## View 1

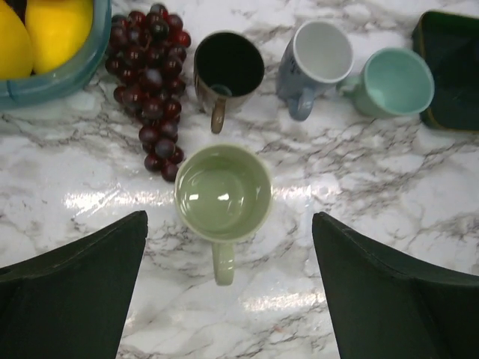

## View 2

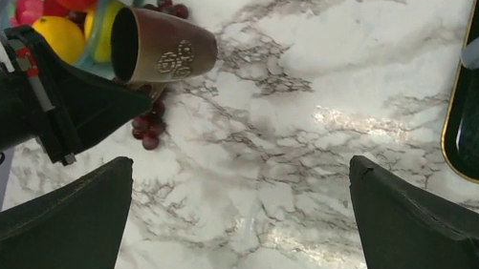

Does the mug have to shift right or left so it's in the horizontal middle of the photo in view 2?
right
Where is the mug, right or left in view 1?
right
